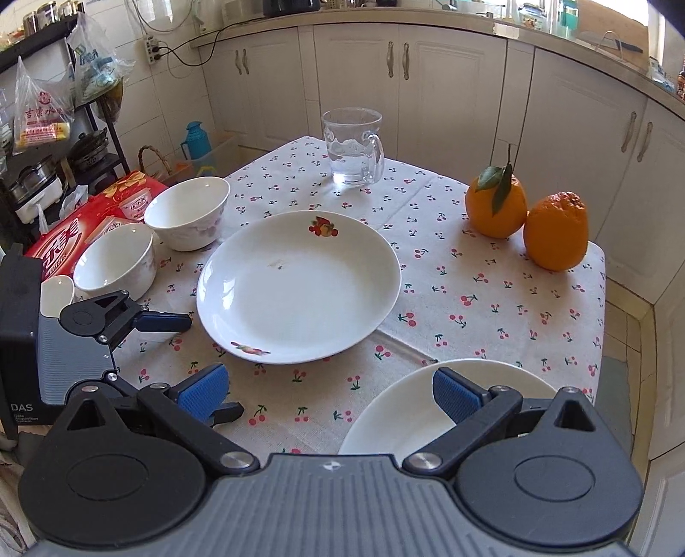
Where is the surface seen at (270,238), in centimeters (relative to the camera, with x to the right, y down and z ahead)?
(-6.5, -5.9, 33.3)

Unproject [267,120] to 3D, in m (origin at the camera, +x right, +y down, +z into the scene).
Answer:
(-0.326, -0.889, 1.441)

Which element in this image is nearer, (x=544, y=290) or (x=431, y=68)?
(x=544, y=290)

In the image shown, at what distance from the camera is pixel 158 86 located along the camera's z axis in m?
1.258

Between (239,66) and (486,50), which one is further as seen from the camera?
(239,66)

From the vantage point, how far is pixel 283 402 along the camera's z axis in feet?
0.762

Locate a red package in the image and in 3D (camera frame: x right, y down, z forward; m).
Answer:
(86, 223), at (-0.498, -0.144, 0.495)

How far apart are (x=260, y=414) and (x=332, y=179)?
344 mm

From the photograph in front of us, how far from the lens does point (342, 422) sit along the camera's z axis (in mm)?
220

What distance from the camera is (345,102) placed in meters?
1.129

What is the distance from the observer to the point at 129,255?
0.328 meters

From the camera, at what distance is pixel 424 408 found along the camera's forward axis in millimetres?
209

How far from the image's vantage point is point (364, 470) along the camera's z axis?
54mm

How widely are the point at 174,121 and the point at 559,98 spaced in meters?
1.823

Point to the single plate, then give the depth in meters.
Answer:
(300, 287), 0.309 meters

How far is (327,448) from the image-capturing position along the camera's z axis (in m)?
0.208

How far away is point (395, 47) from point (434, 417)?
3.730ft

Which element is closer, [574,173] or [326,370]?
[326,370]

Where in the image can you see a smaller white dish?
[56,296]

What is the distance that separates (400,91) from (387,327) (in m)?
1.041
